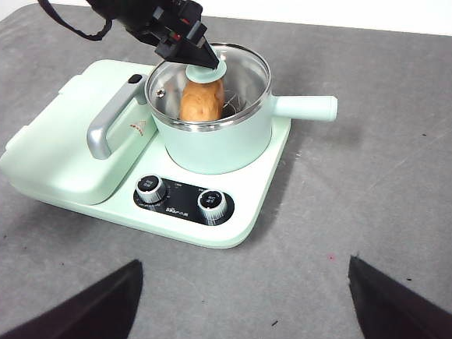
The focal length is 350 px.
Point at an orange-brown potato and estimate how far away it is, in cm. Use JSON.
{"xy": [202, 103], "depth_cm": 42.6}
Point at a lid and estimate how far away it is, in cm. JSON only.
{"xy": [47, 161], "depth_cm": 45.6}
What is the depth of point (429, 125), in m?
0.555
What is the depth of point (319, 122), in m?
0.581
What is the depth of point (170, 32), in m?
0.362
